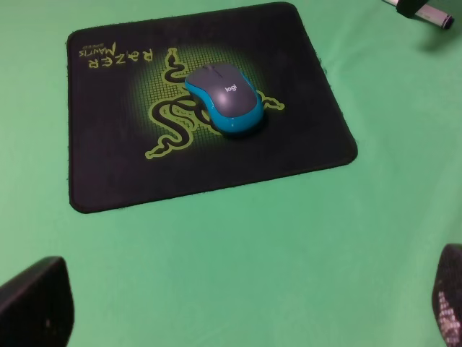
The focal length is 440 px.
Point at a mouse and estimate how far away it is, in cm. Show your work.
Location: (225, 97)
Edges: (208, 111), (248, 79)
Size in the image = √((248 - 208)² + (111 - 79)²) = 51 px
Actual size ≈ 5.1 cm
Depth = focal length · actual size / size in the image = 440 · 5.1 / 51 = 44.0 cm
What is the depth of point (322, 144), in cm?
43.2
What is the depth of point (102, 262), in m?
0.366
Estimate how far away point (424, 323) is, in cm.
34.2
